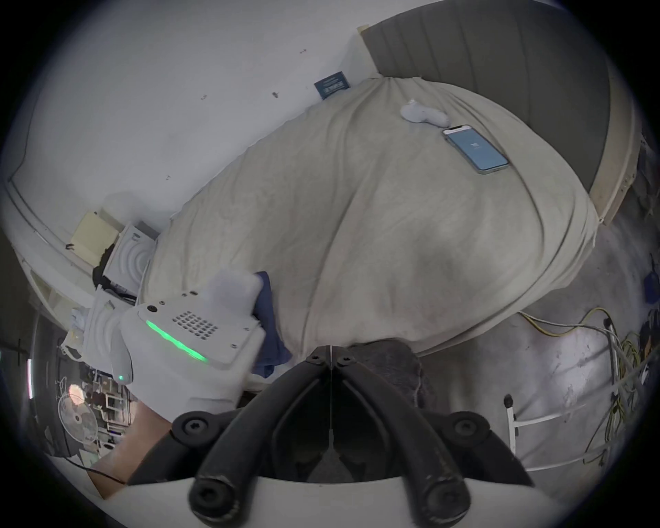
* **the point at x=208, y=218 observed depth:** 65 cm
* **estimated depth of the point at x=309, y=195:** 39 cm
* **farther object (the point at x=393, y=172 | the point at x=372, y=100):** the point at x=372, y=100
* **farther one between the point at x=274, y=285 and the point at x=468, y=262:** the point at x=274, y=285
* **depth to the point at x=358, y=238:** 28 cm
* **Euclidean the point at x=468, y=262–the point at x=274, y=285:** 29 cm
